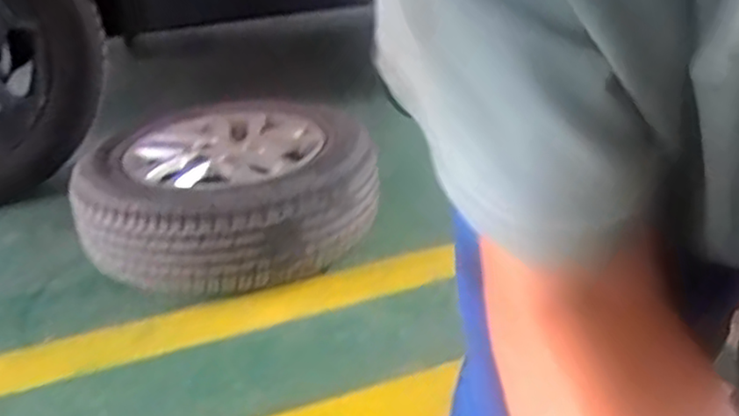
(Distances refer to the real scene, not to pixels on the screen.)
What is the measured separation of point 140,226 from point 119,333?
0.605 feet

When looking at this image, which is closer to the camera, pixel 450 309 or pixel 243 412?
pixel 243 412

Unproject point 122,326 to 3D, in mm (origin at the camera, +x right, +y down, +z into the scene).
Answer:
(-417, 201, 1183)

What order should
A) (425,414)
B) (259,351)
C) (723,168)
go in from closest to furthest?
(723,168) → (425,414) → (259,351)

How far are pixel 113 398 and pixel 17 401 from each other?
0.420 ft

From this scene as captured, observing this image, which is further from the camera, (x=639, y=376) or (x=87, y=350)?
(x=87, y=350)

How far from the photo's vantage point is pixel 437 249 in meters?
1.367

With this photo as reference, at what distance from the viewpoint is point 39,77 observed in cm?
162.7

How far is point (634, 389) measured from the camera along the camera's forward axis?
28.1 cm

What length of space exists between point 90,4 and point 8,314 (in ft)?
2.423

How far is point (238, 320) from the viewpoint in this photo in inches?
48.90

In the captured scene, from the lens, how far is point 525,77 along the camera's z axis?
0.763 ft

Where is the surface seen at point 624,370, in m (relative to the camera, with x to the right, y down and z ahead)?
(0.103, 0.066, 0.282)

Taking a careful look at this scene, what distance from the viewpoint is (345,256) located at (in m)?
1.319

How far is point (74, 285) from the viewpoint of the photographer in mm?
1312

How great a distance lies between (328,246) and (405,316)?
0.720 feet

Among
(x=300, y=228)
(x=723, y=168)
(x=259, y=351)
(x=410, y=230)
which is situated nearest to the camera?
(x=723, y=168)

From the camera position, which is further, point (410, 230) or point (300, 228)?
point (410, 230)

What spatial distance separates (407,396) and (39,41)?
1.256m

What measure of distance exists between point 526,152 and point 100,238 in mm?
1108

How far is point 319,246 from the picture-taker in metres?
1.266

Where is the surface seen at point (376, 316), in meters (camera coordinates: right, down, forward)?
(0.011, 0.178, 1.153)

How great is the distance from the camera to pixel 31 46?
1.608 m
